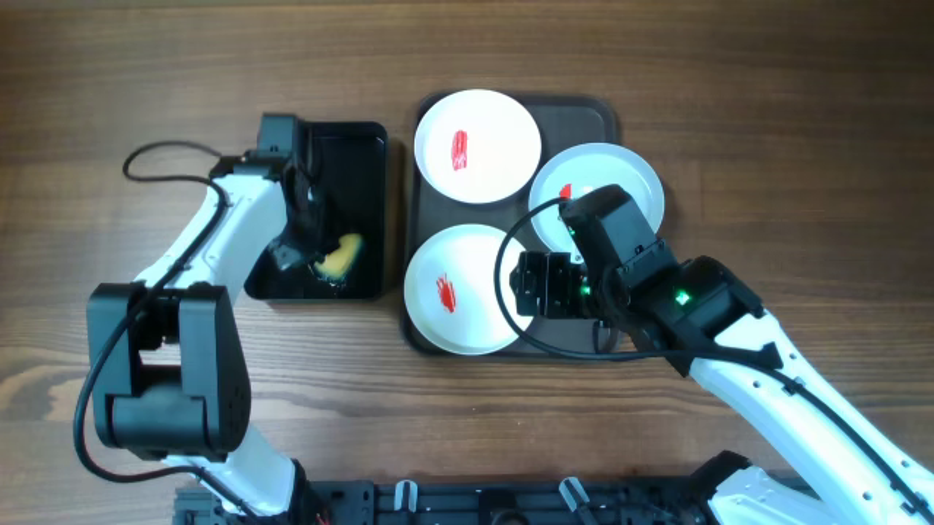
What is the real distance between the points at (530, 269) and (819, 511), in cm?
32.8
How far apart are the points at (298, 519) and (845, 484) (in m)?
0.524
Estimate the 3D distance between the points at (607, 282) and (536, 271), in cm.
9.1
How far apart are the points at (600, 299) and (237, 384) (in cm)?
32.8
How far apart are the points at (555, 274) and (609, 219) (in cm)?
13.4
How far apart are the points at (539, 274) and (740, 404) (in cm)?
24.4
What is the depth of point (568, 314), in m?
0.664
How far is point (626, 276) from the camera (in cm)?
54.4
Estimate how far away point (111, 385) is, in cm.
46.0
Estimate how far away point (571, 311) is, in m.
0.665
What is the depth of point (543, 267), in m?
0.675
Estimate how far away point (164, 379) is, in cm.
47.6
